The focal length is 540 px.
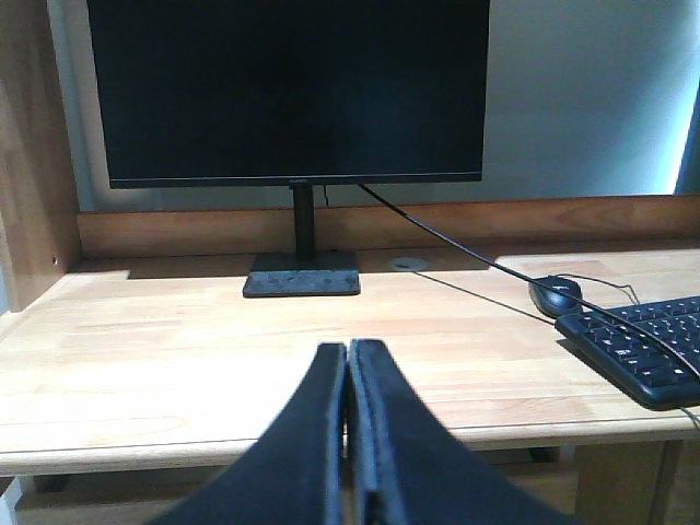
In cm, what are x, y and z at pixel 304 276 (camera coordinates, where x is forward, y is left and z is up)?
(85.7, 7.5, -5.2)

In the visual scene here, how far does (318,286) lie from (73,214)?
18.06 inches

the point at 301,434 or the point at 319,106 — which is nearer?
the point at 301,434

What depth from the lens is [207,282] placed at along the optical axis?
843mm

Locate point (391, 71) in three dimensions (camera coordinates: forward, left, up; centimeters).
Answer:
(78.8, -5.7, 25.1)

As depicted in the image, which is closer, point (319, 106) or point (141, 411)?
point (141, 411)

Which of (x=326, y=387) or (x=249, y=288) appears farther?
(x=249, y=288)

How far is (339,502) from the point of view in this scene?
0.063m

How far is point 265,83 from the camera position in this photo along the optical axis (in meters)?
0.778

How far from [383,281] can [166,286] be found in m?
0.334

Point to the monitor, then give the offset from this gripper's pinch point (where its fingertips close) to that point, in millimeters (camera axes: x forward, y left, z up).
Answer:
(290, 89), offset (663, 89, 255)

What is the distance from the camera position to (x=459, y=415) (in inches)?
20.31

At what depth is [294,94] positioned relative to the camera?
0.786m

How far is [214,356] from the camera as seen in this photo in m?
0.626

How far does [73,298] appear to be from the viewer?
783mm

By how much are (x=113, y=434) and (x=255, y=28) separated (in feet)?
1.800

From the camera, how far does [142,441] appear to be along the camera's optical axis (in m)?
0.481

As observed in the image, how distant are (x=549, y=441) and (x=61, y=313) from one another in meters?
0.627
